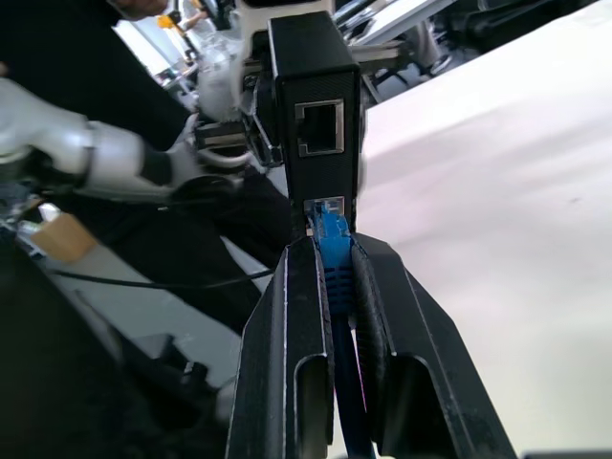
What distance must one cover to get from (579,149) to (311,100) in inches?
11.64

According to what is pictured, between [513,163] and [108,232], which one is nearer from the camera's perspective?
[513,163]

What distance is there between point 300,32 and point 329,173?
0.141 feet

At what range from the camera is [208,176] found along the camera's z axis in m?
0.353

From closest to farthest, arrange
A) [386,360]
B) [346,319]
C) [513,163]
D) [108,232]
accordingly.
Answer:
[386,360], [346,319], [513,163], [108,232]

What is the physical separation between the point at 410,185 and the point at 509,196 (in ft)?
0.338

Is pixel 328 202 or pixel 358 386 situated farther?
pixel 328 202

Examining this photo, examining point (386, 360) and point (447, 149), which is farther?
point (447, 149)

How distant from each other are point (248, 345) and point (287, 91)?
0.060m

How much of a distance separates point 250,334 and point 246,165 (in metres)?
0.309

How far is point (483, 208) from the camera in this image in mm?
301

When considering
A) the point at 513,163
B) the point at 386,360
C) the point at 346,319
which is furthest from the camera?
the point at 513,163

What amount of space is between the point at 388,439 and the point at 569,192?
0.897ft

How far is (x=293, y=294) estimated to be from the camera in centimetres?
6.9

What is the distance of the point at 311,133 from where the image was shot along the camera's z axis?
9.7 centimetres

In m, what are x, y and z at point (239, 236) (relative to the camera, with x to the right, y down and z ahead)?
(-0.137, 0.017, 0.836)

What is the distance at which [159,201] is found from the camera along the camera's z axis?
0.357 metres

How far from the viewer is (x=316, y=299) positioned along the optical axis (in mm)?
68

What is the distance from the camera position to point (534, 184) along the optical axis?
292mm

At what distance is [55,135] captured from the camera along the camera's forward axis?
0.280 m

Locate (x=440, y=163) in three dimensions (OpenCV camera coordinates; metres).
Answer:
(0.142, -0.067, 0.385)

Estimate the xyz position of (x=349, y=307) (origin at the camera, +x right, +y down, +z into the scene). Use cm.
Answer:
(1.1, 1.8, 8.5)

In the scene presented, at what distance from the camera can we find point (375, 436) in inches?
2.67
